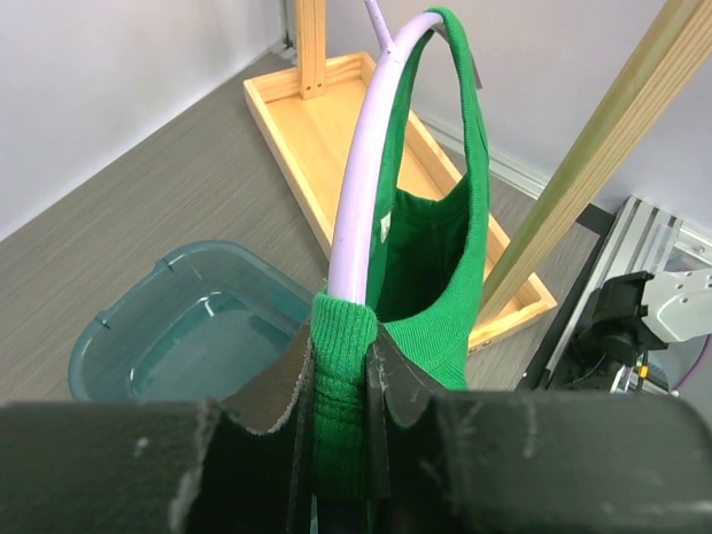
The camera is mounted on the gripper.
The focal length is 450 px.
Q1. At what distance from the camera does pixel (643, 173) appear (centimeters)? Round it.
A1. roughly 72cm

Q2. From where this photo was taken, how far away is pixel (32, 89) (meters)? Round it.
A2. roughly 0.59m

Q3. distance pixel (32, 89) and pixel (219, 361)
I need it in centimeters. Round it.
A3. roughly 43cm

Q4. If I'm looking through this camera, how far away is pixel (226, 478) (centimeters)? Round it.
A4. roughly 4cm

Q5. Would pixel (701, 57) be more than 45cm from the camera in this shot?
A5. no

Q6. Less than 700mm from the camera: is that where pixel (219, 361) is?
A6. yes

